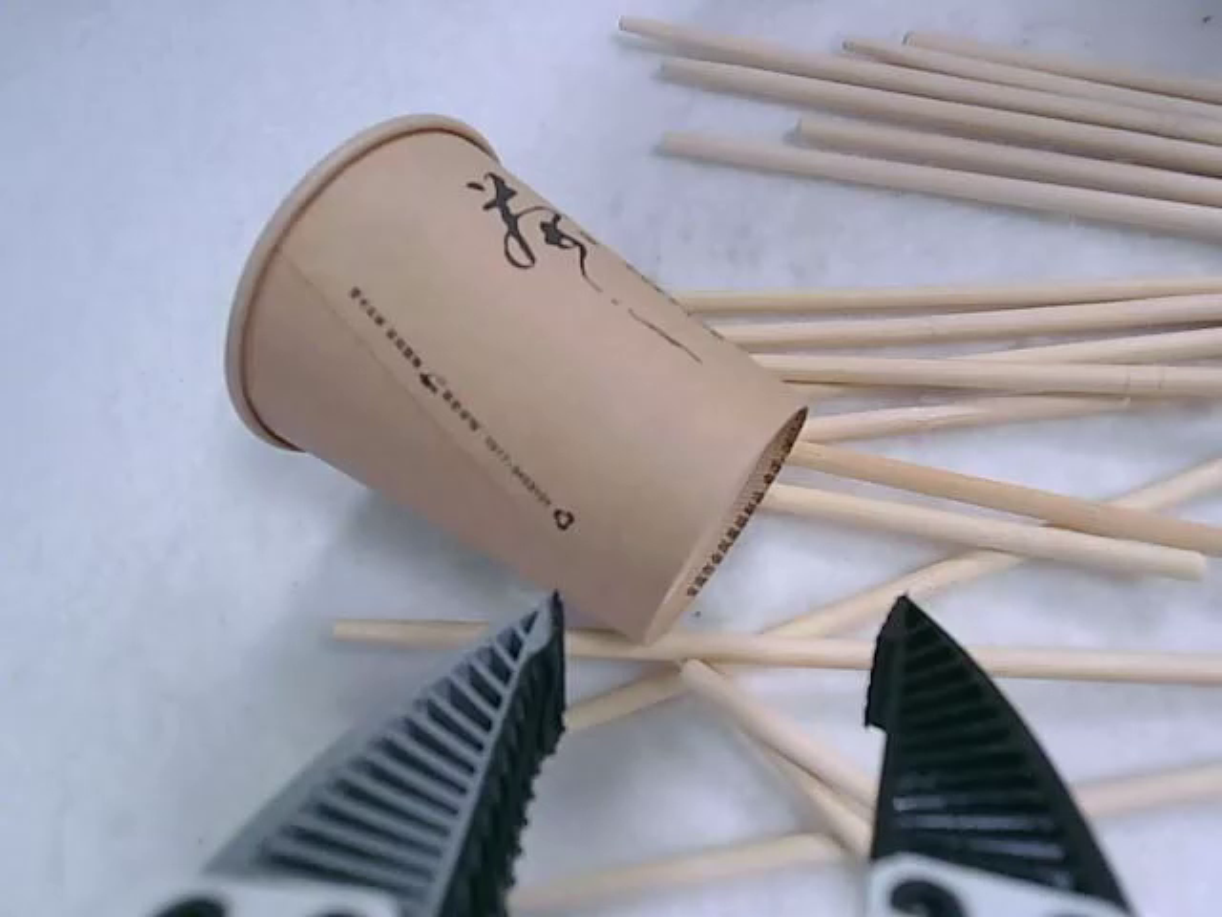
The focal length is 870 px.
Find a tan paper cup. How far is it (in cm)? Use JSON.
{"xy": [434, 335], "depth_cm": 12.3}
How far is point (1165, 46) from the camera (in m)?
0.182
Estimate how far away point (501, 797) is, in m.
0.095
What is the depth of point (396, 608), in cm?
18.1
